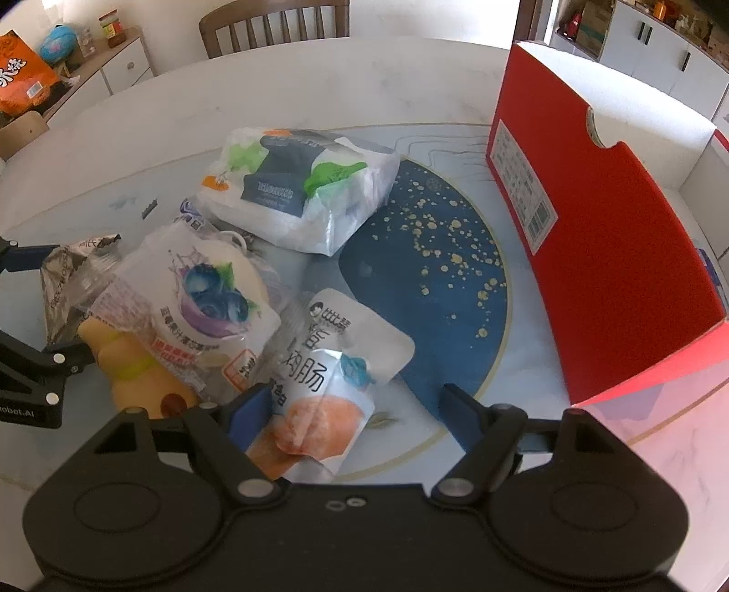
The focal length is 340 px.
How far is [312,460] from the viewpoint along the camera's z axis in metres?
0.138

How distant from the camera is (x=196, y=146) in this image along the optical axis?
271mm

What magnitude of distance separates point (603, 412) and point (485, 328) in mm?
90

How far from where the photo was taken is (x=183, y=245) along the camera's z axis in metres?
0.129

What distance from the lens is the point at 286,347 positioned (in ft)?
0.556

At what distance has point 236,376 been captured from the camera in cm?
13.8

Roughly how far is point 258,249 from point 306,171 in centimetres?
5.9

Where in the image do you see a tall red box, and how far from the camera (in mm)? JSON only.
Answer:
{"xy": [606, 255], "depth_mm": 121}

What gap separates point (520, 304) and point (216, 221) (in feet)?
0.668

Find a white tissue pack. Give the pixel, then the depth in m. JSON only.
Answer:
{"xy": [292, 182], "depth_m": 0.186}

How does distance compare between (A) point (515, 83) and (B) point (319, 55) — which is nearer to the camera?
(A) point (515, 83)

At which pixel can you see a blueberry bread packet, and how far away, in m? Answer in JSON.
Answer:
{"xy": [205, 310], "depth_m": 0.130}

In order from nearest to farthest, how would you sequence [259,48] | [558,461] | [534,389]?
1. [558,461]
2. [534,389]
3. [259,48]

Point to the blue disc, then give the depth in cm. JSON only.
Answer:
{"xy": [433, 273], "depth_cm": 19.6}

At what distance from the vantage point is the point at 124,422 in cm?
7.2

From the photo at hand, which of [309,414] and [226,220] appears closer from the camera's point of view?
[309,414]

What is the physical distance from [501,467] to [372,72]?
41.4cm

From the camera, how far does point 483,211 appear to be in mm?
220

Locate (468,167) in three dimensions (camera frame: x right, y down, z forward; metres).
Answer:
(0.088, -0.113, 0.242)

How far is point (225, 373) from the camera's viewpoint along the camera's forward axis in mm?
135

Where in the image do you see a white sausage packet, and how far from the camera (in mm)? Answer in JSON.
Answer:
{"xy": [328, 374], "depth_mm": 150}

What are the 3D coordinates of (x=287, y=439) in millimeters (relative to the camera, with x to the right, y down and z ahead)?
(-30, 57, 139)
